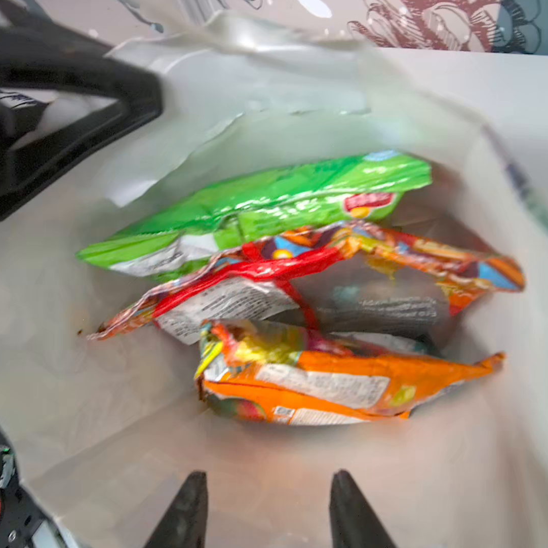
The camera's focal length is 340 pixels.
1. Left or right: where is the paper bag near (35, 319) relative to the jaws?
Left
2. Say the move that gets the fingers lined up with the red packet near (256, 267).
Left by 0 inches / up by 1 inch
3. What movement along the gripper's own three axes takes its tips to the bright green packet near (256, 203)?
Left by 0 inches / up by 2 inches / forward by 4 inches
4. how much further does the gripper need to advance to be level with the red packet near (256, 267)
~4 inches
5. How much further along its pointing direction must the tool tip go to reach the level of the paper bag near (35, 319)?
~3 inches
